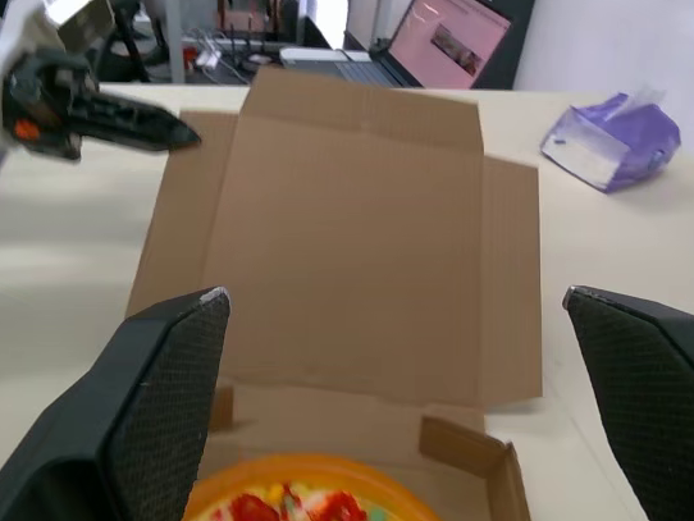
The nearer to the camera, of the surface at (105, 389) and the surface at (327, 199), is the surface at (105, 389).
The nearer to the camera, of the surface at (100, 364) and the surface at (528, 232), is the surface at (100, 364).
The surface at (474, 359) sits 0.316 metres from the camera.
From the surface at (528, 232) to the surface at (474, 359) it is 0.096 metres.
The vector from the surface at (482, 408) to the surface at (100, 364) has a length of 0.277 metres.
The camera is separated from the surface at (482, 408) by 0.308 metres.
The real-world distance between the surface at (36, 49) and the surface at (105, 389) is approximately 0.316 metres.
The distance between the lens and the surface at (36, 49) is 0.300 metres.
